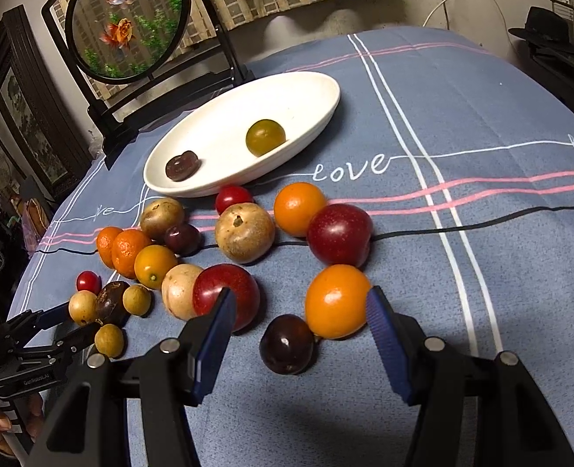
From the lens, the spot at <124, 314> is about 20 centimeters away.
The depth of the spot at <464, 164> is 16 centimeters.
The image puts the spot at <132, 104> at a depth of 113 centimeters.
Between the spot at <366, 37> and the spot at <399, 15>, the one closer to the camera is the spot at <366, 37>.
The spot at <311, 240> appears at a camera distance of 16 centimeters.
Relative to the camera, the spot at <463, 86> sits at a depth of 22 centimeters.
